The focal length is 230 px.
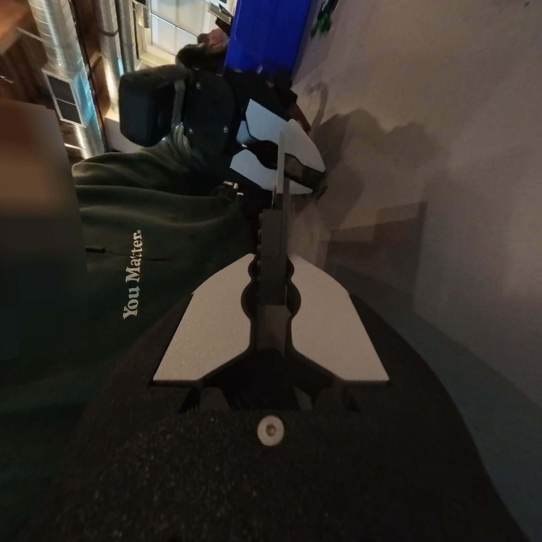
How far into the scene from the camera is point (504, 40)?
0.337 ft

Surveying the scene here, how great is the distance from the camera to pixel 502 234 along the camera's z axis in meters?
0.091

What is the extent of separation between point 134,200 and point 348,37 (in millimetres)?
338

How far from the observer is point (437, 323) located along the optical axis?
0.108 m

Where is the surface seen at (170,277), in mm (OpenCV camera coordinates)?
(-135, 8, 304)

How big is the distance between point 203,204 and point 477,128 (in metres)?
0.352

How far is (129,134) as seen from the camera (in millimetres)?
172

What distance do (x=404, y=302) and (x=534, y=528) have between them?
83 mm

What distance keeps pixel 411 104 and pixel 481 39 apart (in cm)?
3.6

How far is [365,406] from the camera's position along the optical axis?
57 mm

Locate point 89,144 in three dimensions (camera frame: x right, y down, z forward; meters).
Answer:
(-3.074, -2.144, 3.842)

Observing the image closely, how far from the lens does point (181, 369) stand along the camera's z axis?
0.216 feet

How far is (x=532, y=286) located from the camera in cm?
8.1

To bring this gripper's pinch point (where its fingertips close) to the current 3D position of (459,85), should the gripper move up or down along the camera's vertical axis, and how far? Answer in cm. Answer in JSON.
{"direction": "up", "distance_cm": 8.8}

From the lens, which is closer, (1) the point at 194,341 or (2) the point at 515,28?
(1) the point at 194,341

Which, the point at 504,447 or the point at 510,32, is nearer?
the point at 504,447

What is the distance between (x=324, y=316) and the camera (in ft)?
0.276

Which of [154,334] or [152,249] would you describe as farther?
[152,249]

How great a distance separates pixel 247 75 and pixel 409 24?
0.402 feet

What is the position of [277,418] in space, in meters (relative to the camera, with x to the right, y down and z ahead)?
(0.002, 0.034, 0.052)

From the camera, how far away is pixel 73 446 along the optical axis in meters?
0.051

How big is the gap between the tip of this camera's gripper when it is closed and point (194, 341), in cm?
8.1

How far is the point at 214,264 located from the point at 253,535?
31.0cm

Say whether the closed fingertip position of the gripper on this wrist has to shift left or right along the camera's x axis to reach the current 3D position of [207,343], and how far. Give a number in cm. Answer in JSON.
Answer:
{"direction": "left", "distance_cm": 2.1}

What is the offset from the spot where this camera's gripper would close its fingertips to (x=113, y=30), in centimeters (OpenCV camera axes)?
(-279.1, -425.4, 388.9)

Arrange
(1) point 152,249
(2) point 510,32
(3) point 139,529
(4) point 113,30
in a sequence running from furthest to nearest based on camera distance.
(4) point 113,30, (1) point 152,249, (2) point 510,32, (3) point 139,529

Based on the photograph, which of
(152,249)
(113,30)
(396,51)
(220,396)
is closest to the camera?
(220,396)
